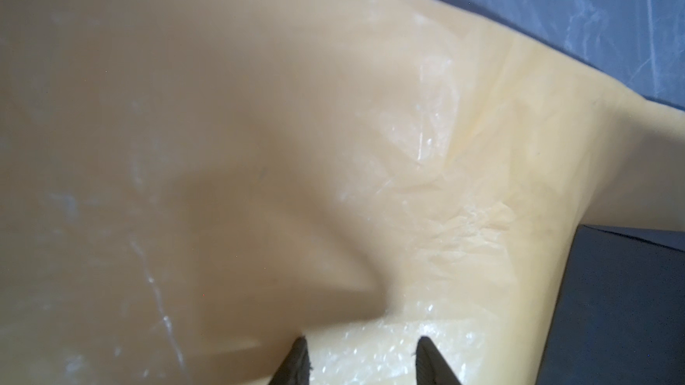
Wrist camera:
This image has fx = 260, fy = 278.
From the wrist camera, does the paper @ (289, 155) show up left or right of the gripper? left
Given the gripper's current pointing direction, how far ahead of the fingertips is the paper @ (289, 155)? 0.8 inches
